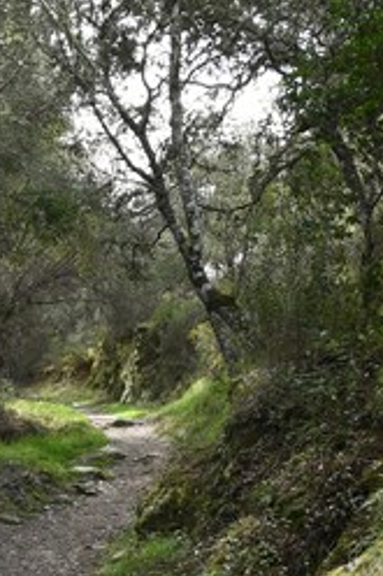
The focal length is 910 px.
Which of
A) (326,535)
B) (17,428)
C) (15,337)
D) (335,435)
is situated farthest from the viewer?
(15,337)

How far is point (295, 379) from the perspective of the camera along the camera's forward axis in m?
8.49

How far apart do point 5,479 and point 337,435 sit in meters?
7.19

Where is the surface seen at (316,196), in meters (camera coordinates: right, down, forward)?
(1.50, -1.09, 11.31)

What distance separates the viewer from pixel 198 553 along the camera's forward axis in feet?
25.3

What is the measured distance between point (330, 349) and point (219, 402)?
7.65 meters

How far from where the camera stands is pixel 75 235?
1627cm

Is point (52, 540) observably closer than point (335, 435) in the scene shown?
No

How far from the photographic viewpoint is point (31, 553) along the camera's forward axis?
398 inches

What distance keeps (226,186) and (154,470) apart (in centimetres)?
1401

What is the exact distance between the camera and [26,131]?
13.6 metres

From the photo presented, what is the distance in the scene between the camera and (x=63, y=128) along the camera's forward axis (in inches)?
602

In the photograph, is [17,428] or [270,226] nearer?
[270,226]

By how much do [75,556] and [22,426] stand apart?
6.88 metres

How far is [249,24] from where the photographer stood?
14321 millimetres

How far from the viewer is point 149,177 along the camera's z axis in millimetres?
15130

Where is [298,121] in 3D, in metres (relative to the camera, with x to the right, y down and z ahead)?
(1.25, -1.96, 11.18)

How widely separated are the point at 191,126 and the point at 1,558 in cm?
827

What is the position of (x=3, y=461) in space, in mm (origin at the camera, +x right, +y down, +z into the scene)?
(-2942, 2712, 13844)

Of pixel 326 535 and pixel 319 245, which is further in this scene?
pixel 319 245

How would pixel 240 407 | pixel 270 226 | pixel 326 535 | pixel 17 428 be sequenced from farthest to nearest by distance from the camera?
pixel 17 428 → pixel 270 226 → pixel 240 407 → pixel 326 535

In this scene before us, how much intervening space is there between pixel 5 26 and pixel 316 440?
4.10 metres

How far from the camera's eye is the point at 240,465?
27.8 ft
